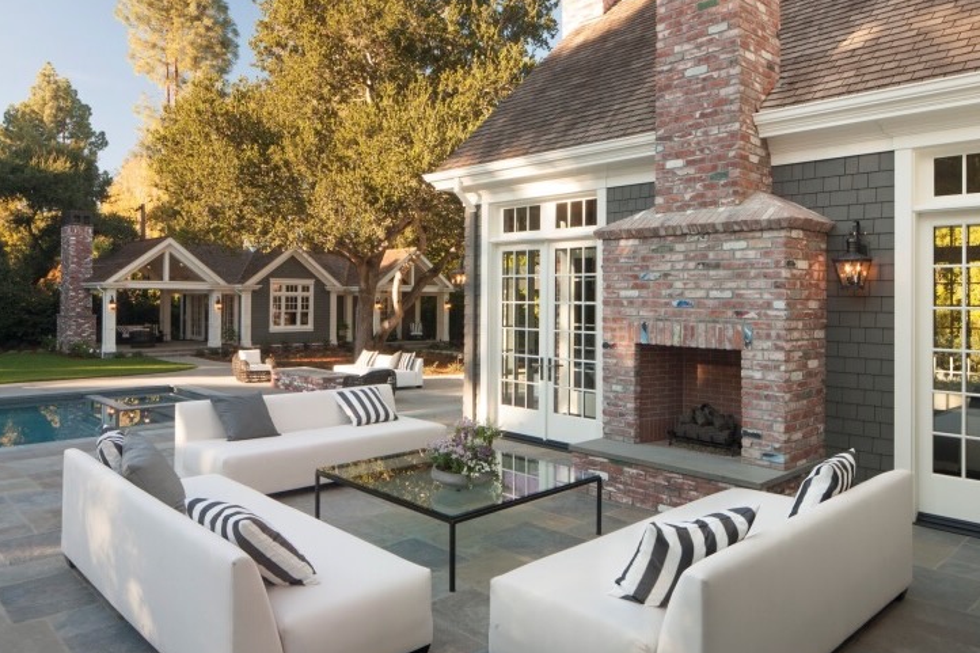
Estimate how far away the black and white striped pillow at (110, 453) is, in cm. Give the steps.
Endpoints: (116, 429), (112, 470)
Physical size ≈ 25.5 cm
Size in the image = √((116 - 112)² + (470 - 429)²) = 41 px
Focal length ≈ 720 px
Distance from the camera = focal length × physical size / size in the image = 720 × 25.5 / 41 = 447.8 cm
